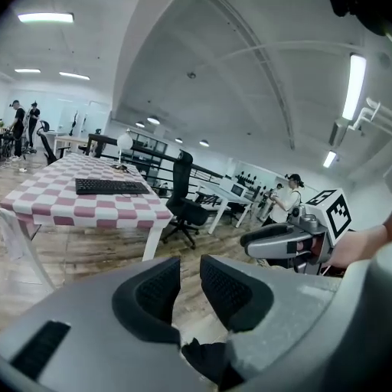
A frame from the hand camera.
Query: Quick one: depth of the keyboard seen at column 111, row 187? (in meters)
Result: 0.568 meters
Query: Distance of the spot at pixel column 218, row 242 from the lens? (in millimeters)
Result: 1954 millimeters
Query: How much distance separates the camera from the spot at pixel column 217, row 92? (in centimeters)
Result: 290.6 centimeters
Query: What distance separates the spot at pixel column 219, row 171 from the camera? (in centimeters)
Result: 721.6 centimeters
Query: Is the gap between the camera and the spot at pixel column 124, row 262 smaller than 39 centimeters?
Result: No
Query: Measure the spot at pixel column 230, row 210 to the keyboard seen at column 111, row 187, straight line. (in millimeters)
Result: 3335 millimeters
